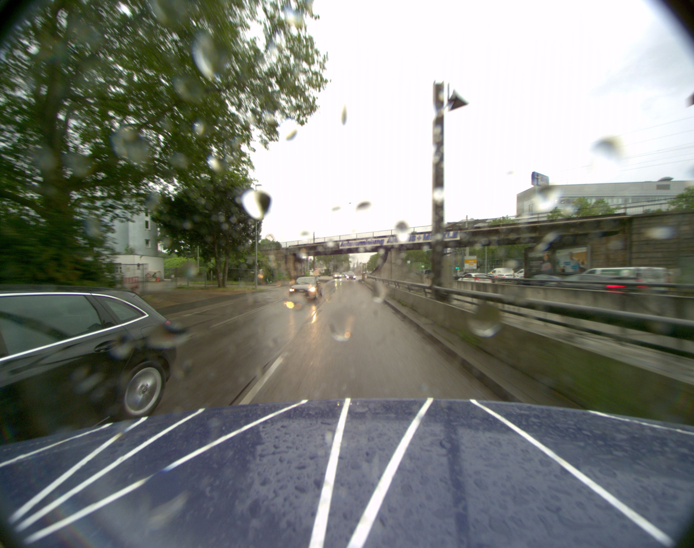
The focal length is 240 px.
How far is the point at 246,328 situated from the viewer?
7.80m

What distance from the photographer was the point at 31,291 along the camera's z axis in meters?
8.29

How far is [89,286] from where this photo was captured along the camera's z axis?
931 centimetres

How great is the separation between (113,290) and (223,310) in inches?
237

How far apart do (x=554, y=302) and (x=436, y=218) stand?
9761 mm

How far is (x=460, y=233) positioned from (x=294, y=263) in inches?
1152

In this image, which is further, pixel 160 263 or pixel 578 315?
pixel 160 263

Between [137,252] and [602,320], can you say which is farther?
[137,252]

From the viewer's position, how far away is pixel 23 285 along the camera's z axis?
27.2ft

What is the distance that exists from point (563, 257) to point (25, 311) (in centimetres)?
3530

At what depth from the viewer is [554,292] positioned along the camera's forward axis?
472 inches

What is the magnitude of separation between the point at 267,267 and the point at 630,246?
38288 millimetres

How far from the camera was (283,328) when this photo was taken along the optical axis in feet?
25.1

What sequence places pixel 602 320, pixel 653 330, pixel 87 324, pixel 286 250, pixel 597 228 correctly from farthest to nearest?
pixel 286 250 → pixel 597 228 → pixel 602 320 → pixel 653 330 → pixel 87 324

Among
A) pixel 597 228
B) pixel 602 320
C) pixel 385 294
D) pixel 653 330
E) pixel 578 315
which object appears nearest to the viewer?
pixel 653 330

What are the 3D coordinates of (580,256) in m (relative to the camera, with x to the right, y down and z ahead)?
(23.04, -1.99, 24.20)

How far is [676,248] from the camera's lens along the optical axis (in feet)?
63.0

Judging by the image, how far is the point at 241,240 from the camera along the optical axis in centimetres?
2244

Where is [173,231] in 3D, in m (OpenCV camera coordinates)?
(-13.09, -3.40, 18.22)

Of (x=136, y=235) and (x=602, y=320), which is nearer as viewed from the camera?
(x=602, y=320)

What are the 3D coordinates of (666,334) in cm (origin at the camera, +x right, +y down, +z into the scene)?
(1013, 183, 777)

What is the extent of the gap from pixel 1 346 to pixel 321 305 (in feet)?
36.1

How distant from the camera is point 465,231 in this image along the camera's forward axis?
91.8 ft
